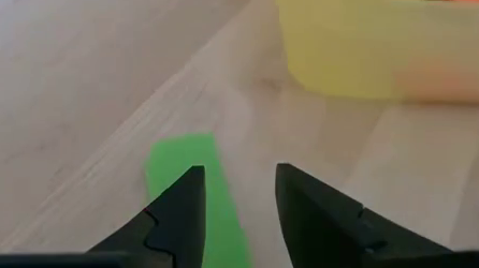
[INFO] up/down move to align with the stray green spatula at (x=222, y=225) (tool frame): 3 cm down.
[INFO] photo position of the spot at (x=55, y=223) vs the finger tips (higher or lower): Lower.
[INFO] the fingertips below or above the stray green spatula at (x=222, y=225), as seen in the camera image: Above.
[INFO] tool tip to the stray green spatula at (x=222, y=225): 3 cm.
